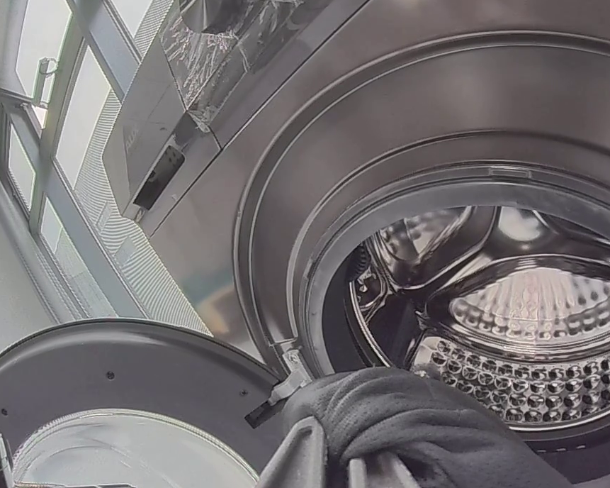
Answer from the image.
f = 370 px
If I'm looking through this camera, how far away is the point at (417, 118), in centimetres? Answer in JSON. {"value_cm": 19.1}
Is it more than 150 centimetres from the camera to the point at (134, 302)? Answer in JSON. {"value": true}
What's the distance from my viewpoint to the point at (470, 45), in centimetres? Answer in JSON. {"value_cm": 15.2}
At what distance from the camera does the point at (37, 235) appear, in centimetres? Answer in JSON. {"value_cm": 329.3}
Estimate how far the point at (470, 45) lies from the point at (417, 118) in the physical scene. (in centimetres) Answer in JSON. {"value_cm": 4.9}
